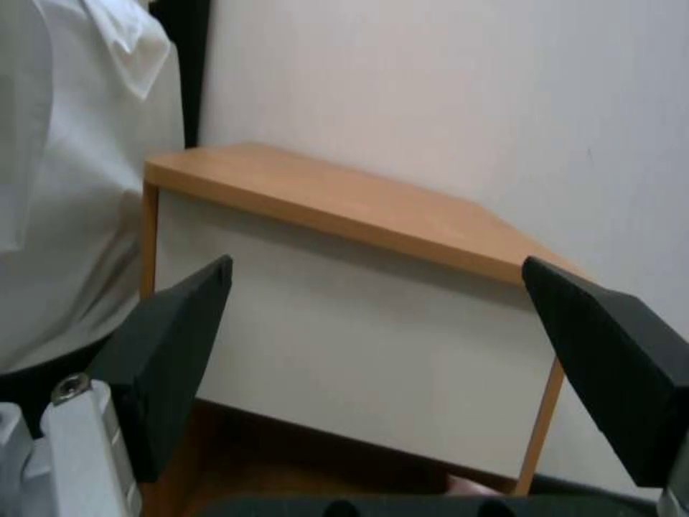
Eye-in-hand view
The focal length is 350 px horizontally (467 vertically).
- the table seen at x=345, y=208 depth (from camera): 11 in
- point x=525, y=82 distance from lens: 22 in
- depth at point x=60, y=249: 11 in
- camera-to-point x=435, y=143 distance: 23 in
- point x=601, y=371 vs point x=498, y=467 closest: point x=601, y=371
